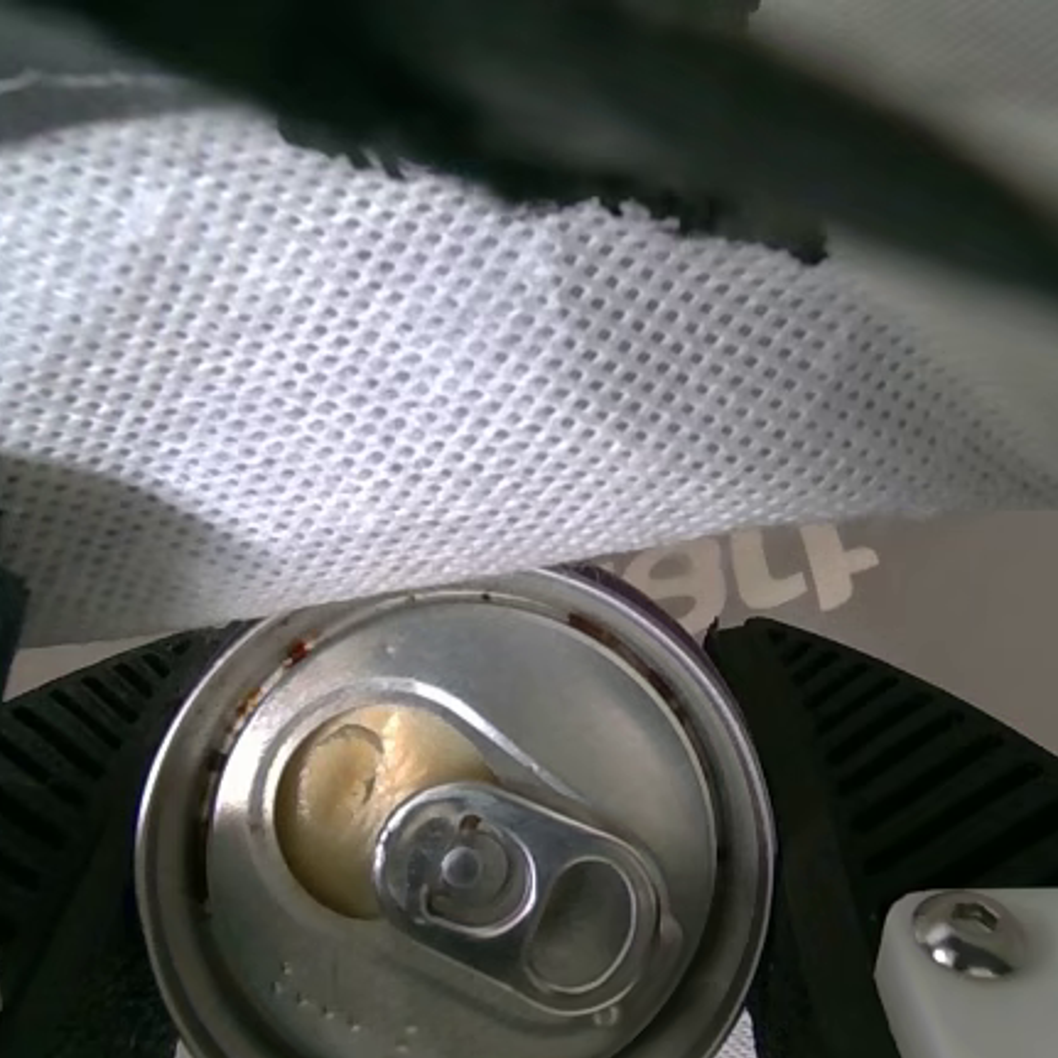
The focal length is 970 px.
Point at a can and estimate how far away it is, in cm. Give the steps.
Position in the image: (457, 853)
Edges: (147, 936), (771, 831)
Span in pixels = √((771 - 147)² + (936 - 831)²) = 633 px
Actual span ≈ 5.5 cm
Depth = focal length · actual span / span in pixels = 970 · 5.5 / 633 = 8.4 cm
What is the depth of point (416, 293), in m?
0.060
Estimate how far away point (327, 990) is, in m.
0.084
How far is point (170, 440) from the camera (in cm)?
6.3
